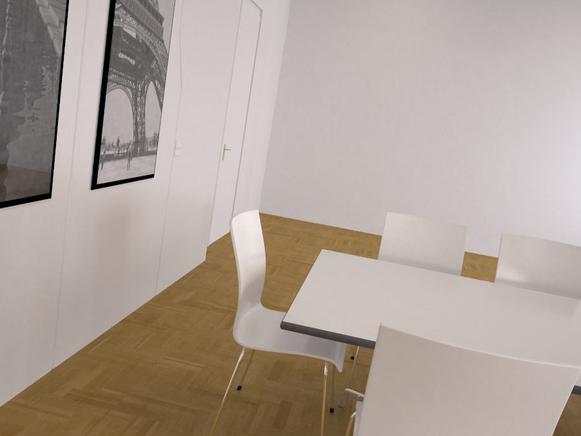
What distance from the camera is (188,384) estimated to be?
2.88m

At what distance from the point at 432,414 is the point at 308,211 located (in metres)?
6.50

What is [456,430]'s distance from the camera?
149 cm

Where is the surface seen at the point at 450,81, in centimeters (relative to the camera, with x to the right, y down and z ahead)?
(204, -175, 741)

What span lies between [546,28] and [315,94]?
2.94 meters

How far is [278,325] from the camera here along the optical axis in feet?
8.49

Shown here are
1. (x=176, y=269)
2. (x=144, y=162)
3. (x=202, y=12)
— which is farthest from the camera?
(x=176, y=269)

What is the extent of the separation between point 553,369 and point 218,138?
3.85m

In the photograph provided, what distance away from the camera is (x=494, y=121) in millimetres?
7397

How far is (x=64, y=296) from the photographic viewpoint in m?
2.78

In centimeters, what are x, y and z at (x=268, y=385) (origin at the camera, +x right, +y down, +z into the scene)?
(-12, 87, 301)

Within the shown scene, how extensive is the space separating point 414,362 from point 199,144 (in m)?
3.26

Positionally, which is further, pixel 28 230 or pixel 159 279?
pixel 159 279

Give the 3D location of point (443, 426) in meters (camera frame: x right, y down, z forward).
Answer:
(0.39, 0.53, 1.49)

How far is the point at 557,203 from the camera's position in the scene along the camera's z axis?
24.3 feet

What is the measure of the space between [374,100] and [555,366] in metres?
6.53

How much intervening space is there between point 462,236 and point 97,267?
6.74ft

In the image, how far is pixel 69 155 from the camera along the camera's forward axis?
8.47ft

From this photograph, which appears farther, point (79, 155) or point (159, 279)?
point (159, 279)

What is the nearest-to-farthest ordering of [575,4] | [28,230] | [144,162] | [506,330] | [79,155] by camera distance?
1. [506,330]
2. [28,230]
3. [79,155]
4. [144,162]
5. [575,4]

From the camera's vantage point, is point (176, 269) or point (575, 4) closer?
point (176, 269)

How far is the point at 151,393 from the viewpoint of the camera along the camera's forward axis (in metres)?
2.73

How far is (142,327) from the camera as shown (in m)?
3.48
